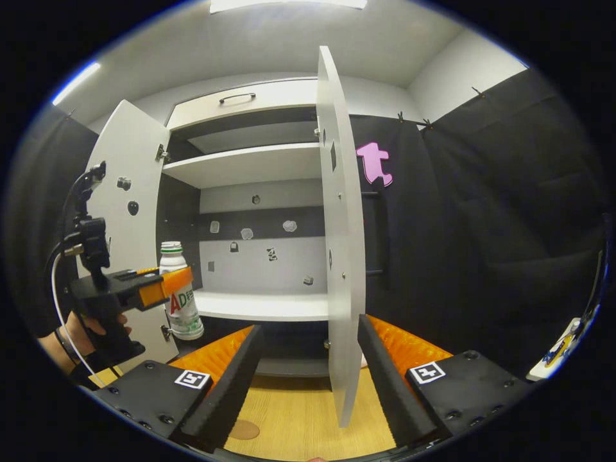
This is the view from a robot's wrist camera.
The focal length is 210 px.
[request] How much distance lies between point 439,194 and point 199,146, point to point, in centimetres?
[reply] around 116 cm
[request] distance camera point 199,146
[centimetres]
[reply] around 64 cm
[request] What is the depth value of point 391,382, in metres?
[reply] around 0.06 m
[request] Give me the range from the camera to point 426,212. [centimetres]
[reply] around 93 cm
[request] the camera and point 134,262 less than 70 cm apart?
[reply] yes
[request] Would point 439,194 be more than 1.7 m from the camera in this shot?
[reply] no
